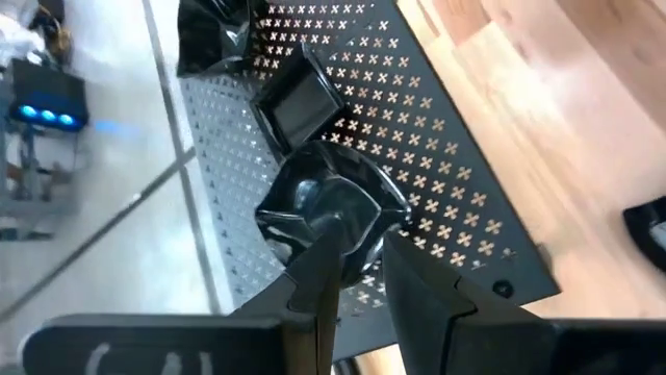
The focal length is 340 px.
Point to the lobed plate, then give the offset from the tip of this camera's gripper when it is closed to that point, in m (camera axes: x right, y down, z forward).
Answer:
[323,203], offset (-0.018, -0.011, 0.094)

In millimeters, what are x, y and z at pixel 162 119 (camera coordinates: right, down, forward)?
(-1092, -452, 2117)

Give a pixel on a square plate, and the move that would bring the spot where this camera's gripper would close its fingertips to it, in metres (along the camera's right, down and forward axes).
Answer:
(300, 102), offset (-0.035, -0.082, 0.130)

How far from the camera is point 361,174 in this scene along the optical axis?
195 mm

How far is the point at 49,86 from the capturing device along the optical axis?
2.64 m

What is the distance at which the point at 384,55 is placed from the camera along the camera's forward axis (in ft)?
0.70

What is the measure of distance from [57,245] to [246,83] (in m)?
3.41

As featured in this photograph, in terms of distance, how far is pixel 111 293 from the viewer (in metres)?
2.23

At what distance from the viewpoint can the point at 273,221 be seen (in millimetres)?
221

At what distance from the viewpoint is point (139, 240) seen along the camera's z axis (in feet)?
6.93

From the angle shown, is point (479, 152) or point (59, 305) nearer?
point (479, 152)

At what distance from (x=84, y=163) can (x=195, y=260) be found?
1664mm

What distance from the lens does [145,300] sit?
201.5 centimetres

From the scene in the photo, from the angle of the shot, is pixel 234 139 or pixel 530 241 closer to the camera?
pixel 530 241

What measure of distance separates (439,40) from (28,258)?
4.13 metres

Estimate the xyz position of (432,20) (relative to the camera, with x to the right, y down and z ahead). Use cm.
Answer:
(9.9, -17.4, 34.2)

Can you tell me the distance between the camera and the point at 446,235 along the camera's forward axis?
0.602 ft

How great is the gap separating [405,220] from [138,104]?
2.60 m

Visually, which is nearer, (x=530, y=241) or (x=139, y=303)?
(x=530, y=241)
